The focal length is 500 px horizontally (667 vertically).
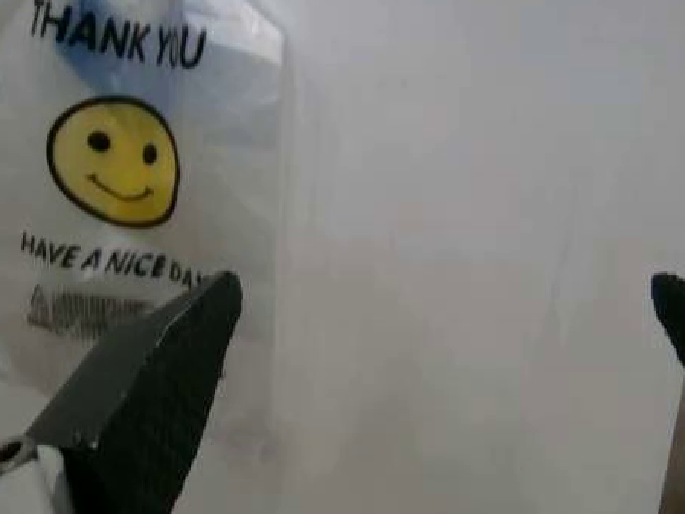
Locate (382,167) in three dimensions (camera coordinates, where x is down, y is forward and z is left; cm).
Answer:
(-5.7, 42.3, -3.4)

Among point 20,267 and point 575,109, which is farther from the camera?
point 20,267

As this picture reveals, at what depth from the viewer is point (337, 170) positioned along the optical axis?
431mm

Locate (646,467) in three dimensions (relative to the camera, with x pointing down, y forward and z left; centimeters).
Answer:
(14.3, 41.6, -27.4)

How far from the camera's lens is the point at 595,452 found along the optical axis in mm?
422

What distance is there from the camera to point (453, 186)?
1.360ft

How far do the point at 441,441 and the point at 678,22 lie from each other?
32.8 cm

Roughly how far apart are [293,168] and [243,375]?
149 mm

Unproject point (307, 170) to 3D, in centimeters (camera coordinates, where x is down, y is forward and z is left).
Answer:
(-5.6, 43.5, 3.0)

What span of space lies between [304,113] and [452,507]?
301mm

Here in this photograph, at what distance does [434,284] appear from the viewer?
42.8cm

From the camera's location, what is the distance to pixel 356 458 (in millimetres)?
463

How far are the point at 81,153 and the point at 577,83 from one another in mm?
426

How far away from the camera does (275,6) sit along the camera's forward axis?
42.1 centimetres

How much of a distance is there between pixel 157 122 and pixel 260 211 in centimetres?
10.6

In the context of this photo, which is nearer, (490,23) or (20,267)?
(490,23)

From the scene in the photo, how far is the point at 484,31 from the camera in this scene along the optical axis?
1.294 feet

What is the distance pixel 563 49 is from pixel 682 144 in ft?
0.374

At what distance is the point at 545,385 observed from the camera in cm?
42.2

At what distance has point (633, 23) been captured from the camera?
37.3 cm
